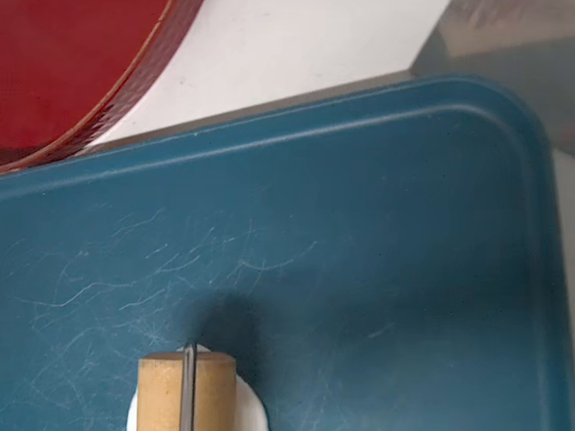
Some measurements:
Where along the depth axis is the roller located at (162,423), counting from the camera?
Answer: 17.7 centimetres.
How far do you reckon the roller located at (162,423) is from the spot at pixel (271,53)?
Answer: 16.0 centimetres.
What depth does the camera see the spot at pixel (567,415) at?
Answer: 17.7 centimetres.
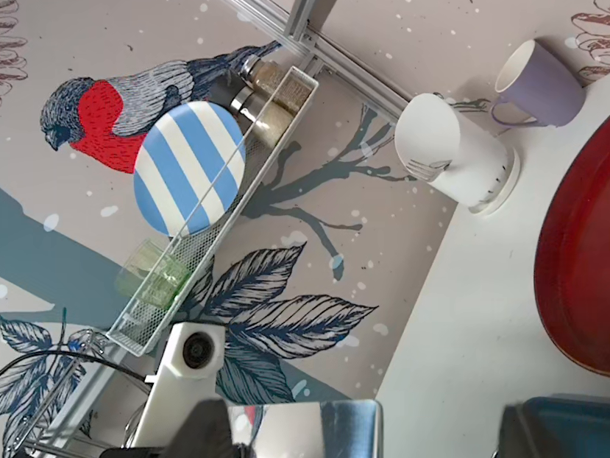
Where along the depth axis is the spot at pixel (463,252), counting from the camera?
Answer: 74.9 centimetres.
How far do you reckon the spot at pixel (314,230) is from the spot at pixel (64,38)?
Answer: 51.1 centimetres.
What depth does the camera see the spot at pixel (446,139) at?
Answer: 70.6 centimetres.
